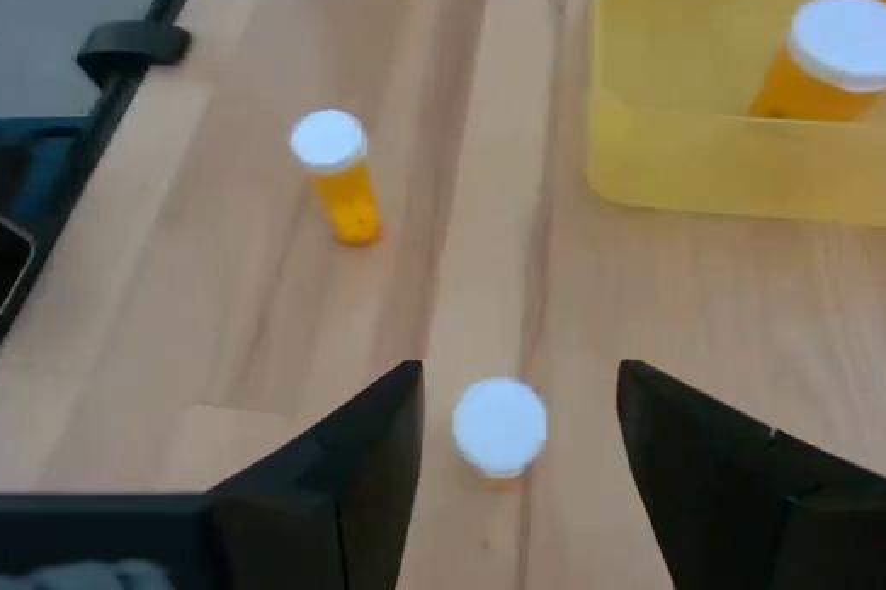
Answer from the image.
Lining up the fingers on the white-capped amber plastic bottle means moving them 0 cm left and 4 cm down.
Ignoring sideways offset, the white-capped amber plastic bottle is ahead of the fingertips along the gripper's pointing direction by 3 cm.
